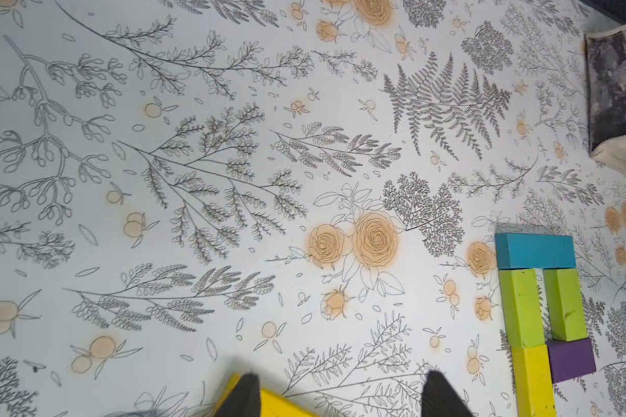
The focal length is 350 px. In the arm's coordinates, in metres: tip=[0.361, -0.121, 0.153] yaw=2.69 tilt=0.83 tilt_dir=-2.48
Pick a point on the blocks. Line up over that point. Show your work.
Blocks: pixel (520, 314)
Spot straight below the gripper: (241, 333)
Offset right in the image ~ 0.229 m
Offset up in the image ~ 0.005 m
Image right, in the arm's axes = (cos(yaw), sin(yaw)) = (cos(2.69), sin(2.69)) = (-0.900, 0.436)
Image up, in the arm's axes = (-sin(yaw), cos(yaw)) = (-0.436, -0.900)
Move = offset right * image right + offset up * image up = 0.229 * (-0.900, 0.436) + 0.005 * (-0.436, -0.900) = (-0.208, 0.095) m
New position = tip + move = (0.361, -0.121) + (-0.208, 0.095) = (0.153, -0.026) m
Distance to move = sqrt((-0.208)**2 + 0.095**2) = 0.229 m
Lined up to begin with (within 0.02 m)? 0.229 >= 0.02, so no
